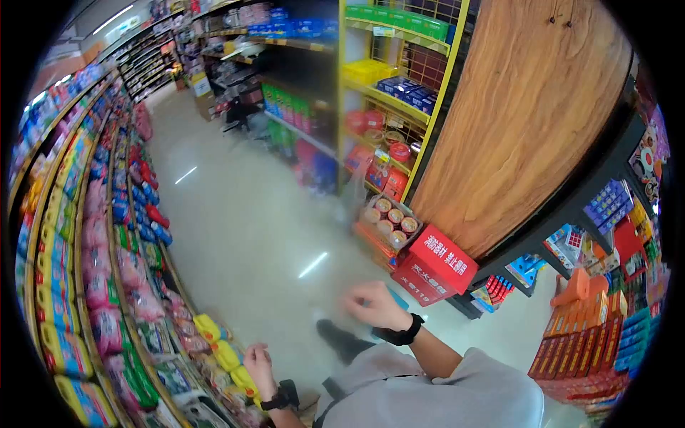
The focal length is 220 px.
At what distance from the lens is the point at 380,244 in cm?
124.0

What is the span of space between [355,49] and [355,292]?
99.3 cm

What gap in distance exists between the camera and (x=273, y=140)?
1925mm

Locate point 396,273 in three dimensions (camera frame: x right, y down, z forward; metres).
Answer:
(0.340, 0.377, 1.331)

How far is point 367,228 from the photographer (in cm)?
129.8

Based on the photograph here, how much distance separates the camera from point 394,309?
33.8cm

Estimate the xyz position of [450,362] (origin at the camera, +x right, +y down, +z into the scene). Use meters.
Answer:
(0.221, 0.303, 0.330)

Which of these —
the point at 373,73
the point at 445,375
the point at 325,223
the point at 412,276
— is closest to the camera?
the point at 445,375

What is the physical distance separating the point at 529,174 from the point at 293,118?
151.2 cm

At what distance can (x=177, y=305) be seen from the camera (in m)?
1.036

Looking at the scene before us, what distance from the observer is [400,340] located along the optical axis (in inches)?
13.35

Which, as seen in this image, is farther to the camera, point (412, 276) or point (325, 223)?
point (325, 223)

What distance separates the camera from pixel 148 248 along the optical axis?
4.060ft

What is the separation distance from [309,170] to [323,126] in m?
0.494

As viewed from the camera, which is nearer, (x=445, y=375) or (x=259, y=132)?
(x=445, y=375)

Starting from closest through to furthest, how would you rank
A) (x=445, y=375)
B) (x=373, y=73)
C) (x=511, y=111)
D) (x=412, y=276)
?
(x=445, y=375)
(x=511, y=111)
(x=373, y=73)
(x=412, y=276)

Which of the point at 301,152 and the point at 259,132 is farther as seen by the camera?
the point at 259,132

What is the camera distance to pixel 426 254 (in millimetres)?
1021

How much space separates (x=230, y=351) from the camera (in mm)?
965

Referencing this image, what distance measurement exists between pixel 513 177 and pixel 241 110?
7.984 feet

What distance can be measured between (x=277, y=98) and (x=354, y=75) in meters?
0.904

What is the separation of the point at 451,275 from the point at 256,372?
95.5 centimetres

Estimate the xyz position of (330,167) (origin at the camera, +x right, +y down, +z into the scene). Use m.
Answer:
(-0.086, -0.324, 1.511)
